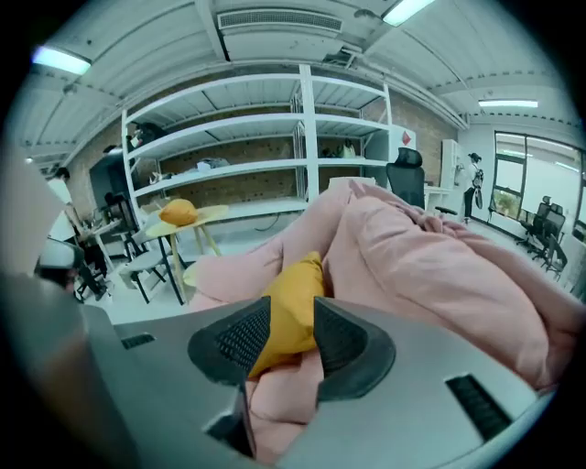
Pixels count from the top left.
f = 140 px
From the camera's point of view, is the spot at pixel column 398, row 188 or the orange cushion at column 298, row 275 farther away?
The spot at pixel column 398, row 188
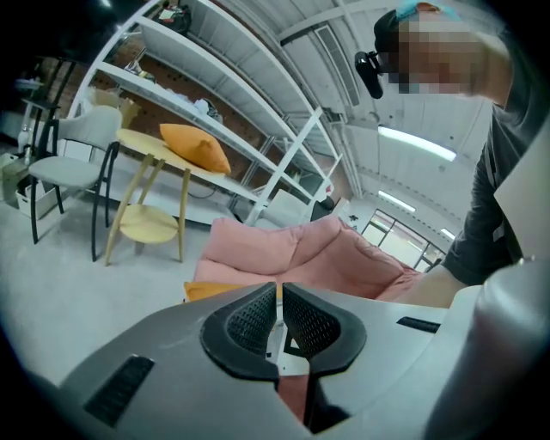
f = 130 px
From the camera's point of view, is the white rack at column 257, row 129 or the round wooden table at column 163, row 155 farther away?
The white rack
